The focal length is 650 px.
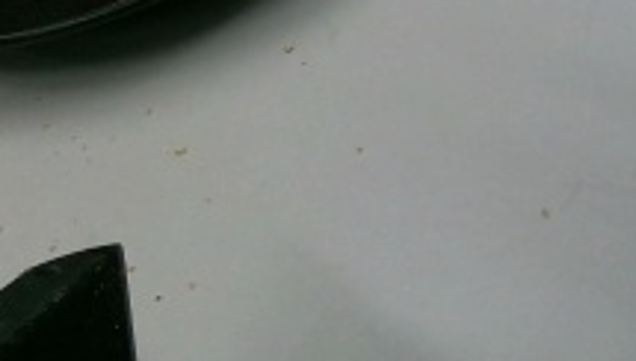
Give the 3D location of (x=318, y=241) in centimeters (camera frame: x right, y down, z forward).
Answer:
(0.0, 1.3, 13.5)

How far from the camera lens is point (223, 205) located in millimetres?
148

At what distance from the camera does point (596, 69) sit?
0.467ft

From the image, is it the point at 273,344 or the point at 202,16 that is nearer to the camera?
the point at 273,344

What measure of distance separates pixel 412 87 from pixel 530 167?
0.121ft

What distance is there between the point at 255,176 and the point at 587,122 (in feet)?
0.24

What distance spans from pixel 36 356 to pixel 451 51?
11.9cm

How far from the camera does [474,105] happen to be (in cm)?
14.6

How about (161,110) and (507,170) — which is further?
(161,110)

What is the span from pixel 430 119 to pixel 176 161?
0.06 meters

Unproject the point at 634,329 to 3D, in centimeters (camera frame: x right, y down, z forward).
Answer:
(5.5, 2.6, 10.6)

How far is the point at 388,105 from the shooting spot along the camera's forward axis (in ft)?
0.50

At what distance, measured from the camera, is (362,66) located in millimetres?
163

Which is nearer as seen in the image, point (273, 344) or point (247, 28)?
point (273, 344)

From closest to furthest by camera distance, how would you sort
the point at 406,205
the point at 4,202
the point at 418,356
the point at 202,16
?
the point at 418,356 → the point at 406,205 → the point at 4,202 → the point at 202,16

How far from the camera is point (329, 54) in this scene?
16.8 cm

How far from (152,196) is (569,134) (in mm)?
96

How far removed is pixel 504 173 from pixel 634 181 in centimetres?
2.6

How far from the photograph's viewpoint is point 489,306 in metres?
0.12

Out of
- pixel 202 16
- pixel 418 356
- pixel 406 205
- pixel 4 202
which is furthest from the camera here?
pixel 202 16

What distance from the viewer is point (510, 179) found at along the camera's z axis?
0.13 m

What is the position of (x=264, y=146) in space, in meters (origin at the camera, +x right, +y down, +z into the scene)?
(-0.012, -0.008, 0.155)

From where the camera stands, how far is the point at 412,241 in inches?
5.06
